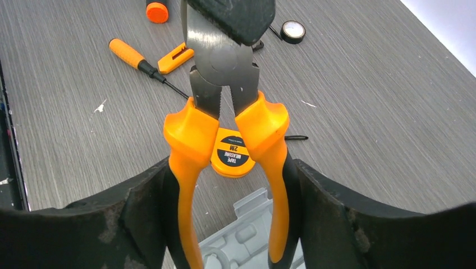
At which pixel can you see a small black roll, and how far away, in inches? (293, 31), 16 in
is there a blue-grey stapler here No.
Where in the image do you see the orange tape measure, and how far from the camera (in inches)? (232, 159), 12 in
